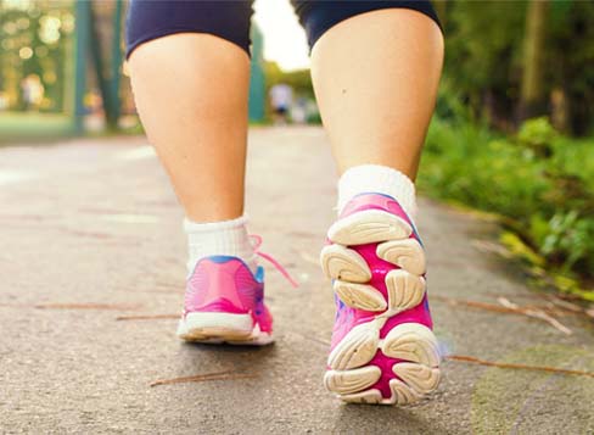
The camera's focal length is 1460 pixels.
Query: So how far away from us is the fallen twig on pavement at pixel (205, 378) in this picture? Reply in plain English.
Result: That's 1.41 metres.
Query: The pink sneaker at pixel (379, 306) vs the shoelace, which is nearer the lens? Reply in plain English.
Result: The pink sneaker, I think.
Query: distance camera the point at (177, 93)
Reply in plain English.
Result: Approximately 1.45 metres.
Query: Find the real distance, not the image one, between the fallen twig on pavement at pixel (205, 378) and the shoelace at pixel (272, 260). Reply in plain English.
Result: Around 0.23 metres, point to point.
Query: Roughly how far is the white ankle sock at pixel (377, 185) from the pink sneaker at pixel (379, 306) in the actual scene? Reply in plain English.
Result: approx 0.12 metres
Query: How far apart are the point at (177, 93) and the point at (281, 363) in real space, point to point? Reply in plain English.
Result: Best guess: 0.29 metres.
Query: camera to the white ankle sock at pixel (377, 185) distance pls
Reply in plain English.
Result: Roughly 1.34 metres from the viewpoint.
